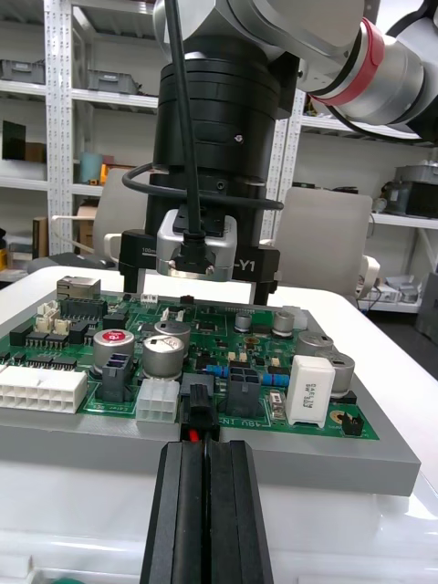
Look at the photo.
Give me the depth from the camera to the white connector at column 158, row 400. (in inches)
The white connector at column 158, row 400 sits about 5.2 in away.

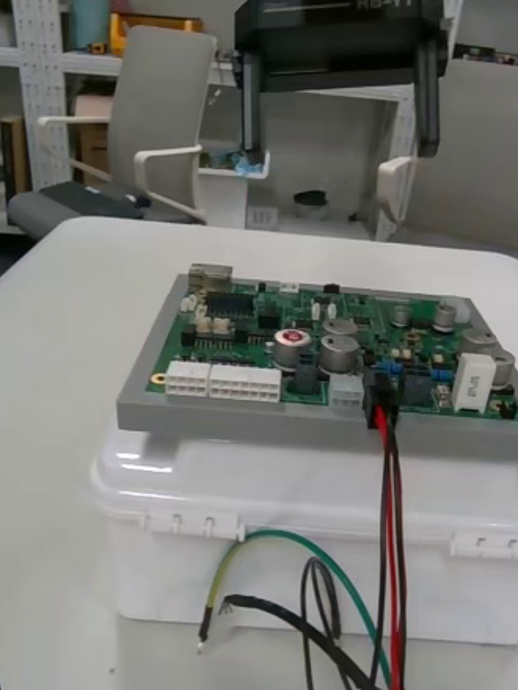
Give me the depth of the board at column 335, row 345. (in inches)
The board at column 335, row 345 sits about 11.7 in away.

